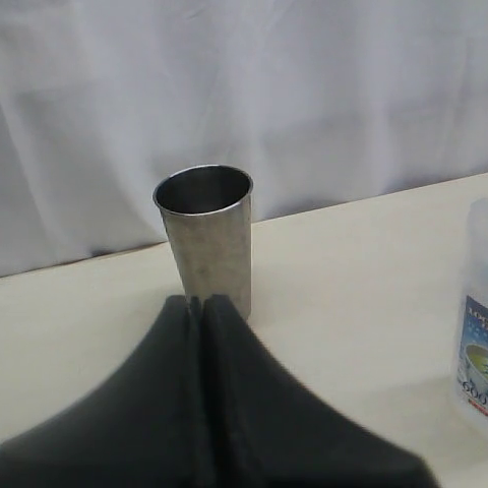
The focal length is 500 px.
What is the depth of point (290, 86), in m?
0.575
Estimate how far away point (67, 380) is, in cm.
48.2
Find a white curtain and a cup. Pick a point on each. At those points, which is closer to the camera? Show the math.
White curtain: pixel (188, 92), depth ~ 55.6 cm
Cup: pixel (207, 239), depth ~ 43.4 cm
Compare the depths: 43.4 < 55.6
Closer to the camera: cup
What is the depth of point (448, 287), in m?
0.514
